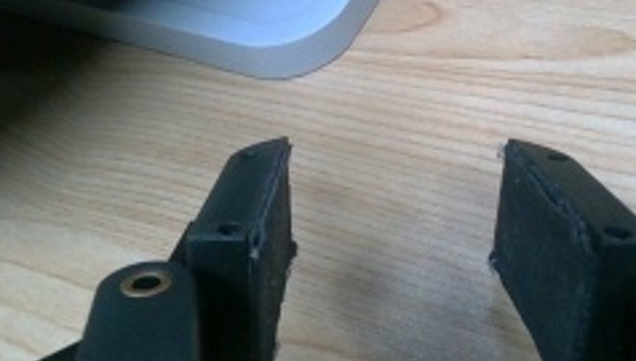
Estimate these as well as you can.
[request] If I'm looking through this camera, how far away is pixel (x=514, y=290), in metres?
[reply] Roughly 0.110 metres from the viewpoint.
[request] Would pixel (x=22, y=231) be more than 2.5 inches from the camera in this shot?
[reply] yes
